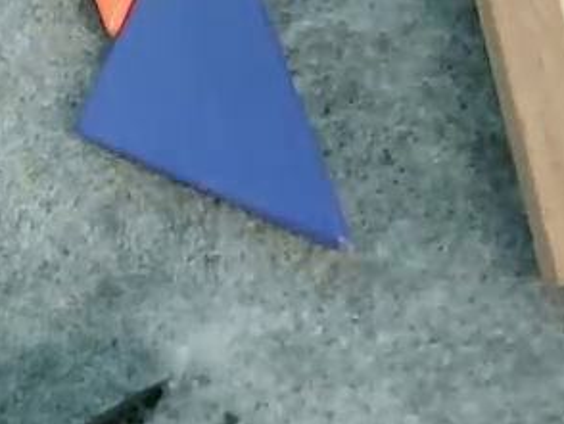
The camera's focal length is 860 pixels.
### Depth of the spot at 403,79 from the viewer in meters? A rough figure will do.
0.15 m

### Depth estimate for the spot at 165,204, please. Use meters. A rough figure will do.
0.15 m

### Find the distance between the spot at 183,212 and the spot at 198,106. Use meters. A rough figure will do.
0.02 m

